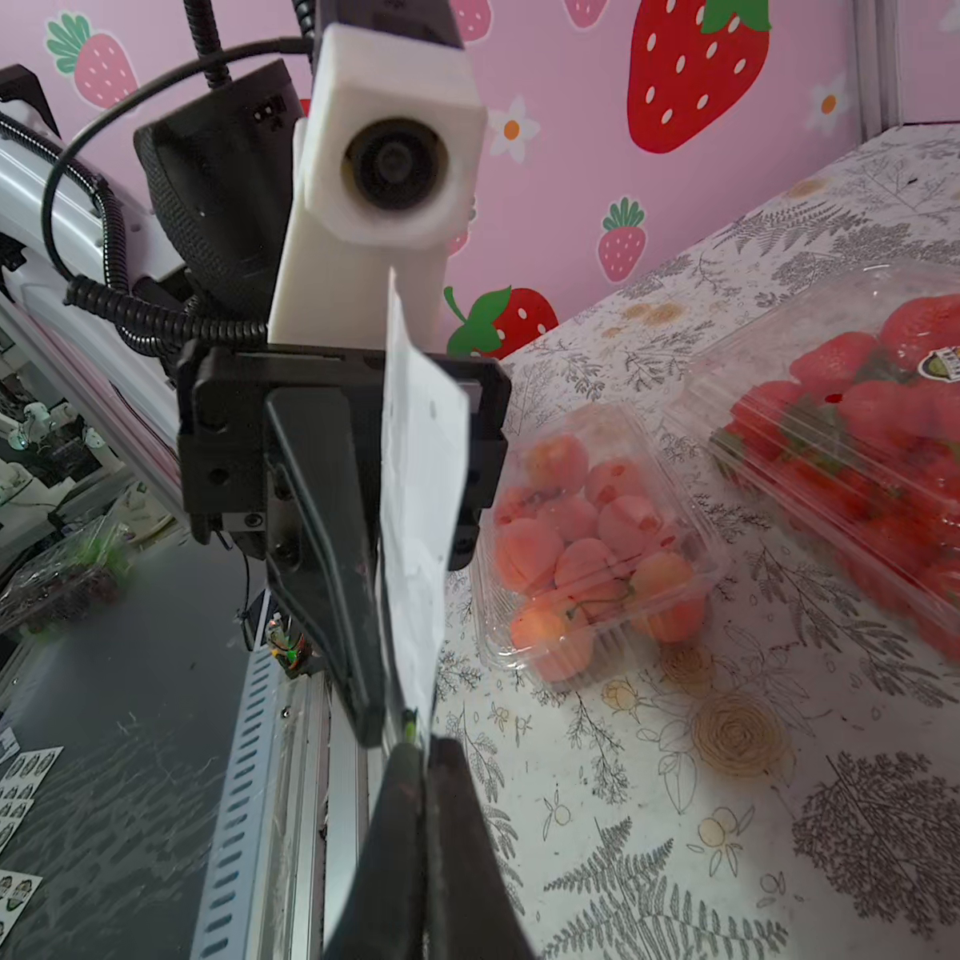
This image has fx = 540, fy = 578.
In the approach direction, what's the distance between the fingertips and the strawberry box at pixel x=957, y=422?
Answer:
About 6.5 inches, forward only.
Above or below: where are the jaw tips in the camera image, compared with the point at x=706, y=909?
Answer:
The jaw tips appear above the point at x=706, y=909 in the camera image.
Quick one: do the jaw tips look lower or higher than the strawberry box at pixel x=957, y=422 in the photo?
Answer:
In the photo, the jaw tips appear lower than the strawberry box at pixel x=957, y=422.
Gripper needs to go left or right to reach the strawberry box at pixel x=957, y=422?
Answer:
right
